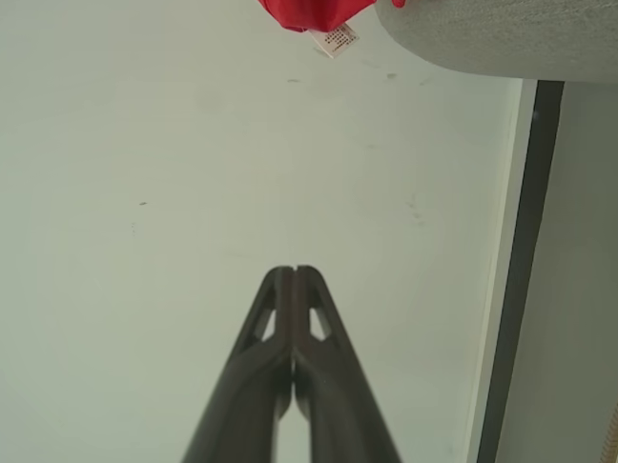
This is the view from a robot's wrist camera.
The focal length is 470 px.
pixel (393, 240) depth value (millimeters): 684
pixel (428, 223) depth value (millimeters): 679
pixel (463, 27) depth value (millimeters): 309
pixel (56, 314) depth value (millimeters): 675
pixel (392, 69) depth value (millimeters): 602
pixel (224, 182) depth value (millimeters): 633
